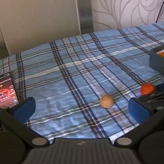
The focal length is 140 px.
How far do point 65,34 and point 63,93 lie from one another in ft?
1.049

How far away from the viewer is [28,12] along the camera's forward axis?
0.435m

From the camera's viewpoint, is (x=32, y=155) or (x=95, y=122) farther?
(x=95, y=122)

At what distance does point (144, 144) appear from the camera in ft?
0.191

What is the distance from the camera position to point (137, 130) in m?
0.070

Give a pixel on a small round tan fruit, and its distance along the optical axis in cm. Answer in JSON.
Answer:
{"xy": [107, 101], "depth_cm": 23.7}

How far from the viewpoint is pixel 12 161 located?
0.158 feet

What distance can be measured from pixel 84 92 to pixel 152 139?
22.3cm

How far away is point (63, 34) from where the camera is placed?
0.526m

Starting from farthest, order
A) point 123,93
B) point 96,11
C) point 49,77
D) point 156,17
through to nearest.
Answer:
1. point 156,17
2. point 96,11
3. point 49,77
4. point 123,93

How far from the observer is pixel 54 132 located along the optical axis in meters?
0.218

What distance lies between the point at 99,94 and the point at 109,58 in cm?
12.9

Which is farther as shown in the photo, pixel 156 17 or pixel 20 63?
pixel 156 17

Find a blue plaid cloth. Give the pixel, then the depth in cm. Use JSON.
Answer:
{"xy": [74, 64], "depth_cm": 36.5}

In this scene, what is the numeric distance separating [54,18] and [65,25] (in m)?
0.048

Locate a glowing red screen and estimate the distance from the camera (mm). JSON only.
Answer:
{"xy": [2, 93], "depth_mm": 290}

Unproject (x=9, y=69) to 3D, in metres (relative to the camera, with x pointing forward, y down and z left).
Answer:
(0.371, -0.031, 0.205)

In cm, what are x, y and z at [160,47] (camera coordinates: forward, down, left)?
(31.7, -8.3, -19.8)

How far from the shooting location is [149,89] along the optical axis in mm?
233

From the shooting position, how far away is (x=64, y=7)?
46.8 centimetres
